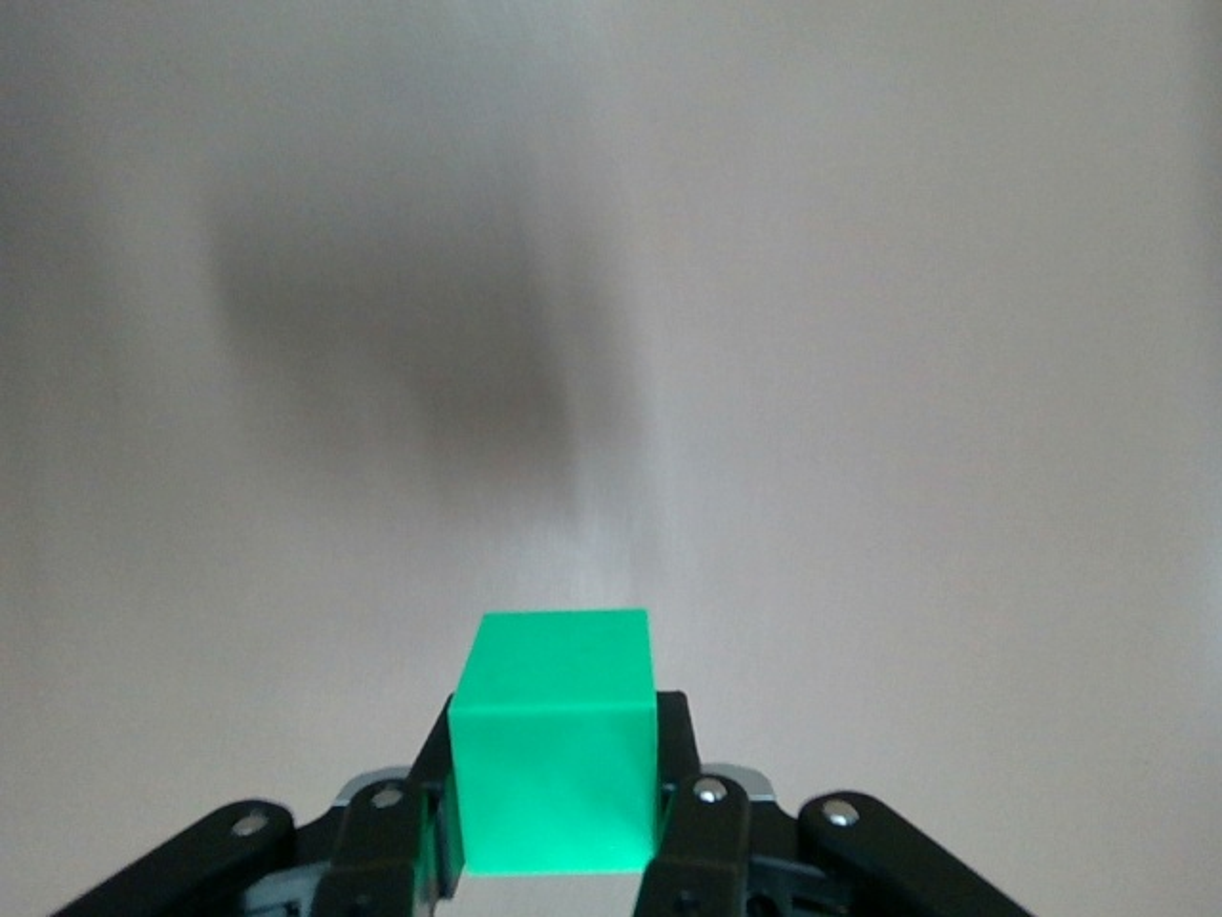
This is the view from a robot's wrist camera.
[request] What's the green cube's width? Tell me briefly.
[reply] The true width of the green cube is 3.5 centimeters.
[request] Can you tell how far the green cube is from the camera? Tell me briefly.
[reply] From where the picture was taken, the green cube is about 12.5 centimeters away.
